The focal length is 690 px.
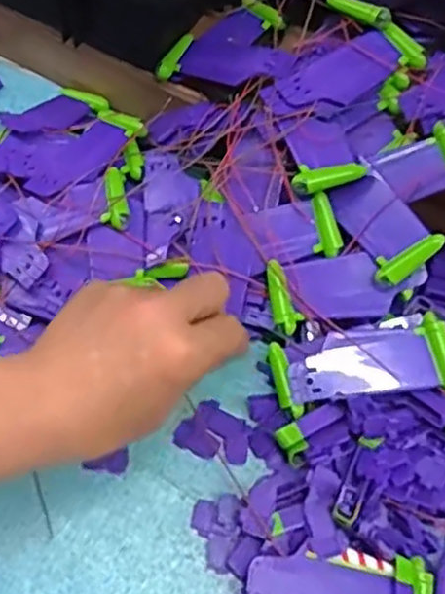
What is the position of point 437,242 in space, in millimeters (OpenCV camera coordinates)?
(119, -32, 400)

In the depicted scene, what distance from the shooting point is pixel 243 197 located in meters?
0.418

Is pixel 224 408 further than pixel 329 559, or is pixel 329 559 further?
pixel 224 408

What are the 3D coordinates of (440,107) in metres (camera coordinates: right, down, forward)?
(0.130, -0.114, 0.416)

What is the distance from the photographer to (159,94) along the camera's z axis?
473mm

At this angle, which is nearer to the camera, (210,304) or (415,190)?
(210,304)

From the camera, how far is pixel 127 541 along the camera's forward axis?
1.294ft

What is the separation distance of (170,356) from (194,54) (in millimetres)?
237

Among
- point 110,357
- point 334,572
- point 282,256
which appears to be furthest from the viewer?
point 282,256

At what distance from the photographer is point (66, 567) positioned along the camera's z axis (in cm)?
38.7

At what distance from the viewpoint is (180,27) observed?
456 millimetres

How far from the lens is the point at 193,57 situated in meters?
0.460

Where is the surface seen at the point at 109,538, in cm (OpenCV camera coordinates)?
(-6.3, 12.9, 39.4)

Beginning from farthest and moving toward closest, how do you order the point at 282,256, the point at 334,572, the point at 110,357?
the point at 282,256 > the point at 334,572 > the point at 110,357

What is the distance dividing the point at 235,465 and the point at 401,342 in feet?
0.385

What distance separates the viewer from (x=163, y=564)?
39.2cm

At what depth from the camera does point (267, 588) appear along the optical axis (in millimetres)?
371

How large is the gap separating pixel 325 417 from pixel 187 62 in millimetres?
244

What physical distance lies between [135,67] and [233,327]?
0.212 m

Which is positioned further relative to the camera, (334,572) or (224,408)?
(224,408)

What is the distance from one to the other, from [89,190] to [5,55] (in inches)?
7.83

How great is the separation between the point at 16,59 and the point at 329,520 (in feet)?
1.355

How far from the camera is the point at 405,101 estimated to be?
0.420m
